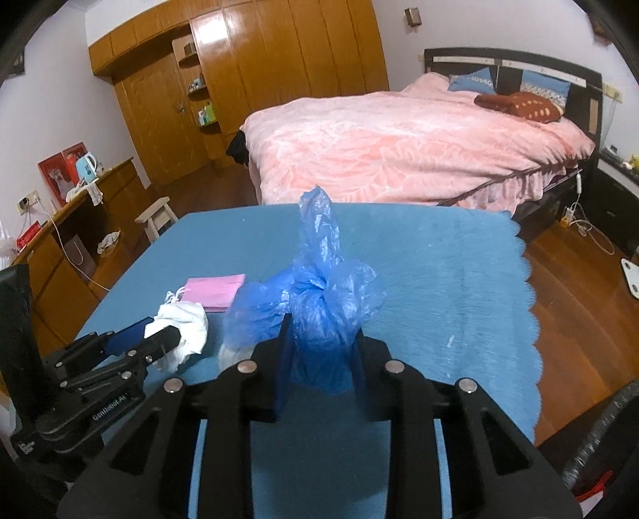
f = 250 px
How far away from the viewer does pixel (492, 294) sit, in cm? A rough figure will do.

18cm

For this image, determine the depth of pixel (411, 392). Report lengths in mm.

64mm

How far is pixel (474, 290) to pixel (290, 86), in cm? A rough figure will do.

305cm

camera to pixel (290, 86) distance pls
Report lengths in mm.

2335mm

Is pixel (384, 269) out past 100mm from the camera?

yes

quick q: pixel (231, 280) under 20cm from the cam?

no

